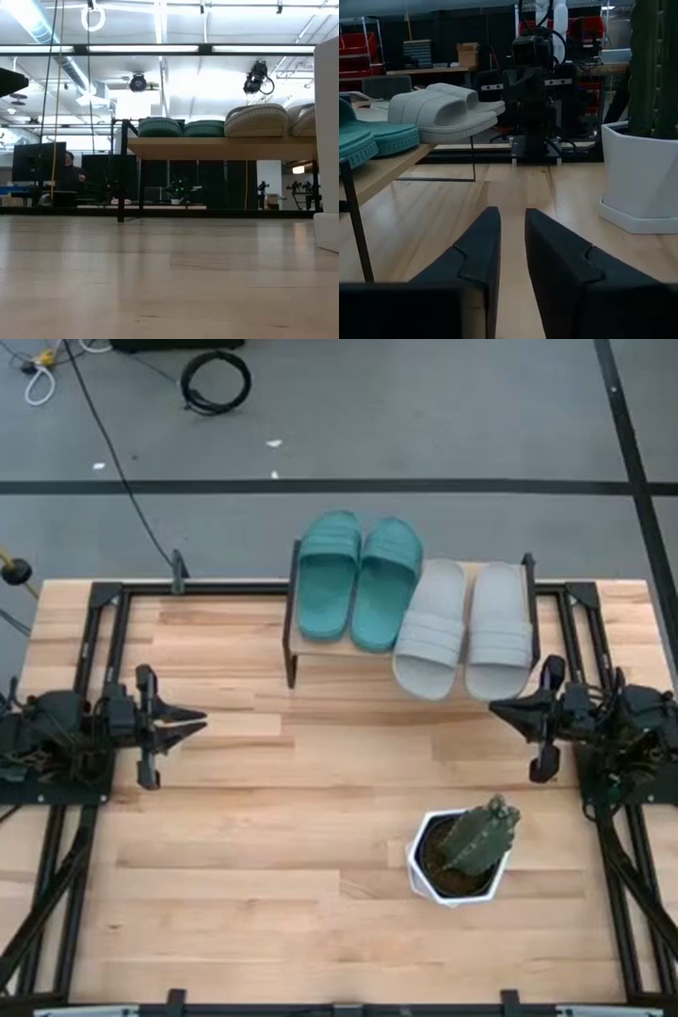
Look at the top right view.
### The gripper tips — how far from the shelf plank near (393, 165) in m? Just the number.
0.249

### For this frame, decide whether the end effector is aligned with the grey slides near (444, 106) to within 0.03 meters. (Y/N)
N.

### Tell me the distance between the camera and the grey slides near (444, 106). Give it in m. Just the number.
0.448

